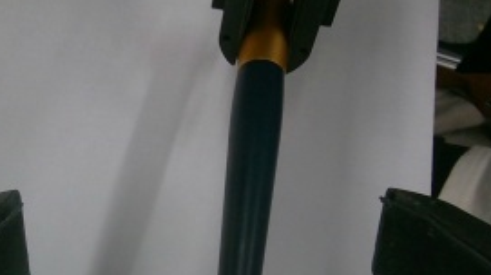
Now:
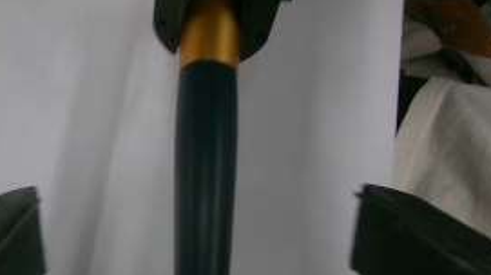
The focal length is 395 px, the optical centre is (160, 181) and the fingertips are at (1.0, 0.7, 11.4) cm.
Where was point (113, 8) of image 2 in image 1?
[183, 39]
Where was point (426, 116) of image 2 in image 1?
[469, 181]
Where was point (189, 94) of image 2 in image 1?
[244, 88]
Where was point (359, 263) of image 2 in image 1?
[383, 269]
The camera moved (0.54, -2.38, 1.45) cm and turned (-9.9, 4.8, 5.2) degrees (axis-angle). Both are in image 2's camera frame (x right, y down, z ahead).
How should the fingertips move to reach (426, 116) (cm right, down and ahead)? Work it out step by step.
Same point in image 1: (469, 181)
Lens distortion: small
Without the rotation = (469, 181) rotated by (9.9, -4.8, -5.2) degrees = (420, 88)
Parallax in y = 88 - 116 = -28 px
Pixels from centre = 88 - 181 = -93 px
Depth = (focal length * move down - pixels from centre * move ahead) / parallax = (395 * (-2.38) - (-93) * 1.45) / (-28) = (-940.1 - (-134.85)) / (-28) = -805.25 / (-28) = 28.8 cm
Right of the camera ≈ 19.7 cm
Down from the camera ≈ -4.8 cm
From the fingertips = (right, down, depth) - fingertips = (19.7, -4.8, 28.8) - (1.0, 0.7, 11.4) = (18.7, -5.5, 17.4) cm
Between the fingers? no
